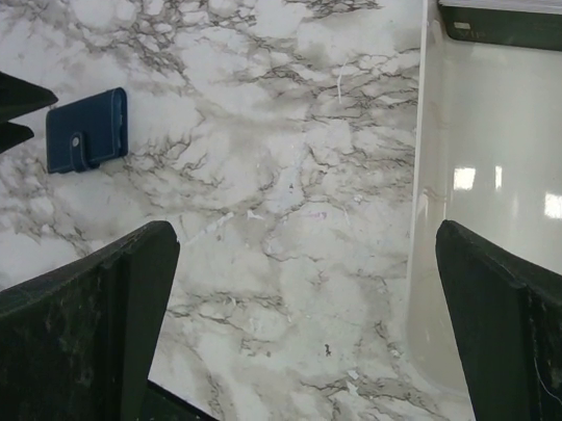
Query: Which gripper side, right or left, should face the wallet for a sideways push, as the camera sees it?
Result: Left.
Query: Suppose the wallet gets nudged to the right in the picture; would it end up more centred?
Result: Yes.
